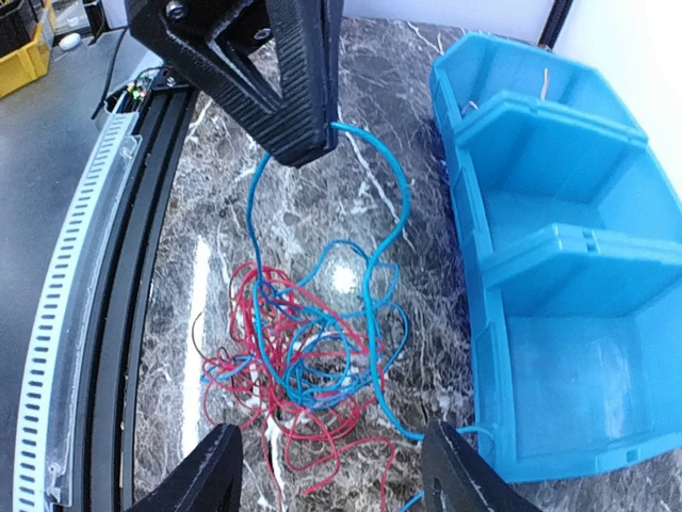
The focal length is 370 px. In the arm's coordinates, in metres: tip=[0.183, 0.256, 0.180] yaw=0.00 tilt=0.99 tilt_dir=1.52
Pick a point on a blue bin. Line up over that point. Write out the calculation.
Blue bin: pixel (567, 205)
Spot straight below the gripper: (313, 451)
Error right in the picture ≈ 0.297 m
Error up in the picture ≈ 0.245 m
Picture right, in the arm's axes = (cos(yaw), sin(yaw)) = (cos(0.00), sin(0.00)) = (1.000, 0.000)
Picture up, in the arm's axes = (-sin(yaw), cos(yaw)) = (0.000, 1.000)
Move = error right × picture right + error up × picture up = 0.297 × (1.000, 0.000) + 0.245 × (0.000, 1.000) = (0.297, 0.245) m
Goal = tip + move = (0.183, 0.256) + (0.297, 0.245) = (0.480, 0.501) m
Distance to move = √(0.297² + 0.245²) = 0.385 m
Already lined up (within 0.02 m)? 0.385 ≥ 0.02, so no
